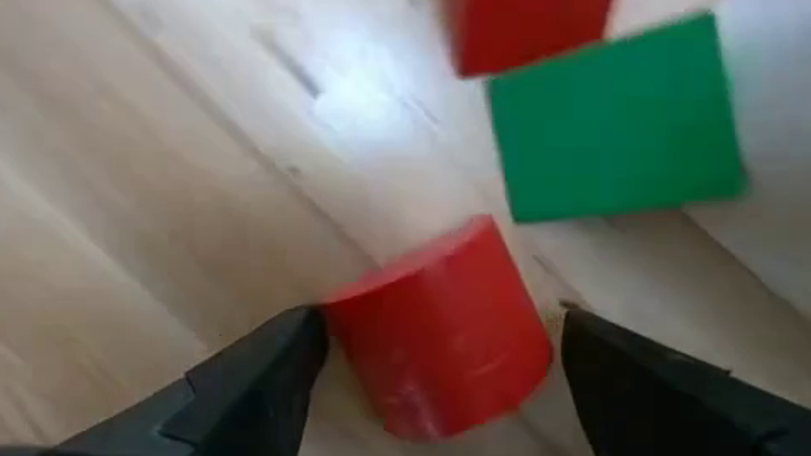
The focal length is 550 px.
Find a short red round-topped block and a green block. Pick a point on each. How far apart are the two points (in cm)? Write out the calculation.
Short red round-topped block: pixel (438, 350), depth ≈ 9.2 cm
Green block: pixel (612, 117), depth ≈ 9.5 cm
Difference in the image plane ≈ 5.0 cm
Depth difference = 9.5 - 9.2 = 0.3 cm
Distance = sqrt(difference in the image plane^2 + depth difference^2) = sqrt(5.0^2 + 0.3^2) = 5.0 cm
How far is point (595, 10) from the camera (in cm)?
10.0
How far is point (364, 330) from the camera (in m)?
0.096
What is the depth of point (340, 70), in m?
0.105
